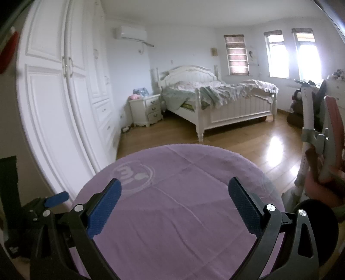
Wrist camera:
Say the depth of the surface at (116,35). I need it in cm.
Depth: 195.2 cm.
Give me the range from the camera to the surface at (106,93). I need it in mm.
The camera is 1686 mm from the surface at (106,93).
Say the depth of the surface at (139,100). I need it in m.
2.578 m or so.
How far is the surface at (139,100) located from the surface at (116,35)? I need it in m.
1.652 m or so.
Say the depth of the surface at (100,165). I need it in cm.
I'd say 92.8 cm.
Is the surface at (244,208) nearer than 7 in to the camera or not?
Yes.
